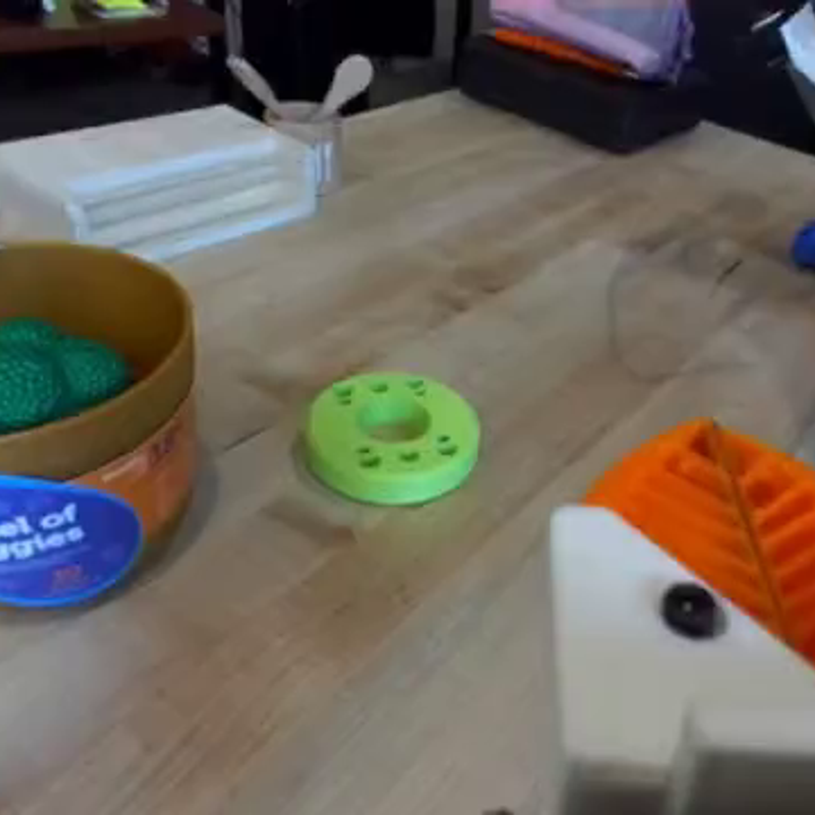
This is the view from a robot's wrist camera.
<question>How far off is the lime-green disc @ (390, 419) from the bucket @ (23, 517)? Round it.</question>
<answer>19 cm</answer>
